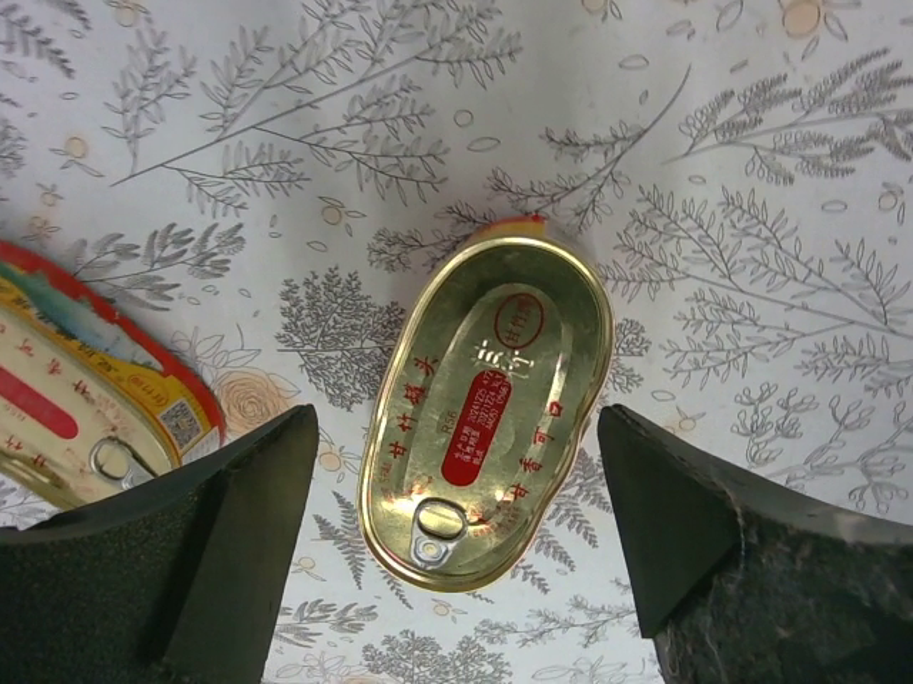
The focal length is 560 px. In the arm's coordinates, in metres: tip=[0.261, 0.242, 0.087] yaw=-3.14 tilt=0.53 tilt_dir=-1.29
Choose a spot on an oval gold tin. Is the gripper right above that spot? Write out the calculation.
Oval gold tin: at (495, 376)
Where the gripper would land: (479, 361)
Error right in the image ≈ 0.005 m
Error up in the image ≈ -0.005 m
Image right, in the arm's axes = (cos(yaw), sin(yaw)) = (cos(-3.14), sin(-3.14)) = (-1.000, -0.002)
Image up, in the arm's axes = (-sin(yaw), cos(yaw)) = (0.002, -1.000)
Move = error right × image right + error up × image up = 0.005 × (-1.000, -0.002) + (-0.005) × (0.002, -1.000) = (-0.005, 0.005) m
Goal = tip + move = (0.261, 0.242) + (-0.005, 0.005) = (0.256, 0.247) m
Distance to move = √((-0.005)² + 0.005²) = 0.007 m
Lined up (within 0.02 m)? 0.007 < 0.02, so yes
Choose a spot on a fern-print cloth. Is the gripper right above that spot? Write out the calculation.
Fern-print cloth: at (258, 171)
Where the gripper would land: (479, 361)
Error right in the image ≈ -0.091 m
Error up in the image ≈ 0.058 m
Image right, in the arm's axes = (cos(yaw), sin(yaw)) = (cos(-3.14), sin(-3.14)) = (-1.000, -0.002)
Image up, in the arm's axes = (-sin(yaw), cos(yaw)) = (0.002, -1.000)
Move = error right × image right + error up × image up = -0.091 × (-1.000, -0.002) + 0.058 × (0.002, -1.000) = (0.091, -0.058) m
Goal = tip + move = (0.261, 0.242) + (0.091, -0.058) = (0.352, 0.184) m
Distance to move = √(0.091² + (-0.058)²) = 0.108 m
Lined up (within 0.02 m)? 0.108 ≥ 0.02, so no
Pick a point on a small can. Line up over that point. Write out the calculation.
Small can: at (103, 412)
Where the gripper would land: (479, 361)
Error right in the image ≈ -0.149 m
Error up in the image ≈ -0.030 m
Image right, in the arm's axes = (cos(yaw), sin(yaw)) = (cos(-3.14), sin(-3.14)) = (-1.000, -0.002)
Image up, in the arm's axes = (-sin(yaw), cos(yaw)) = (0.002, -1.000)
Move = error right × image right + error up × image up = -0.149 × (-1.000, -0.002) + (-0.030) × (0.002, -1.000) = (0.149, 0.030) m
Goal = tip + move = (0.261, 0.242) + (0.149, 0.030) = (0.410, 0.272) m
Distance to move = √(0.149² + 0.030²) = 0.152 m
Lined up already (within 0.02 m)? 0.152 ≥ 0.02, so no
